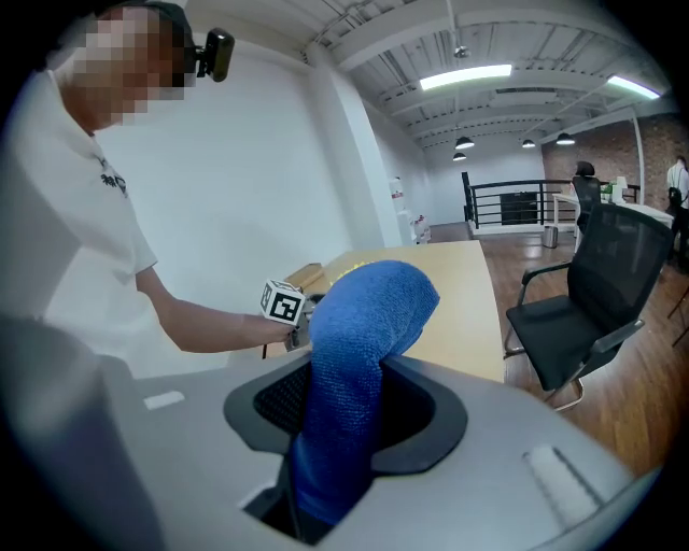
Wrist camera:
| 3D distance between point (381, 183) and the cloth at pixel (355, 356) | 1.8 m |
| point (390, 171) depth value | 2.5 m |
